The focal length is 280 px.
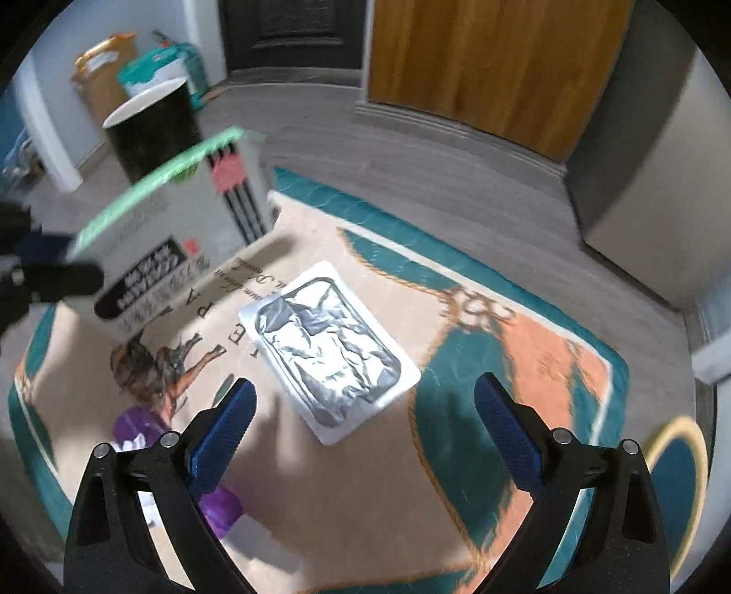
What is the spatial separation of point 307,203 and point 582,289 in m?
0.60

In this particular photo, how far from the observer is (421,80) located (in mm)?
551

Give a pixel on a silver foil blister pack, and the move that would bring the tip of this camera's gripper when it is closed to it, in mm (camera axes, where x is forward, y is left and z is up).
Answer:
(329,347), offset (36, 23, 9)

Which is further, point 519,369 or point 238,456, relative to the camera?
point 519,369

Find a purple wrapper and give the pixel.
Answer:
(137, 430)

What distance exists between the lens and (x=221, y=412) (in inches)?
3.22

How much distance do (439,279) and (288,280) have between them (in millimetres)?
103

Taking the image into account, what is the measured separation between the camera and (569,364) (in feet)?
0.52

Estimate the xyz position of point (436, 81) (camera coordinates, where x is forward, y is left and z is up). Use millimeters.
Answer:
(538, -178, 563)

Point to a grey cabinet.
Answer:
[649, 192]

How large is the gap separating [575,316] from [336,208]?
524 millimetres

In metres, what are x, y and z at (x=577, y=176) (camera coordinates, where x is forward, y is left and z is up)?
(0.579, -0.606, 0.362)

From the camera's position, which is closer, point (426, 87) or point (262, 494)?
point (262, 494)

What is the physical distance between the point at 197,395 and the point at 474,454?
17.1cm

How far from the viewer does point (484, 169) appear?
0.65m

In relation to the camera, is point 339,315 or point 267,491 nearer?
point 267,491

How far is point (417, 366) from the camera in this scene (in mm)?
163

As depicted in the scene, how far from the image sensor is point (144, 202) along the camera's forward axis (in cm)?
8.8

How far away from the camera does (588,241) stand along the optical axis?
0.52 m

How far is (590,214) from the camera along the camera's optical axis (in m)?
0.51
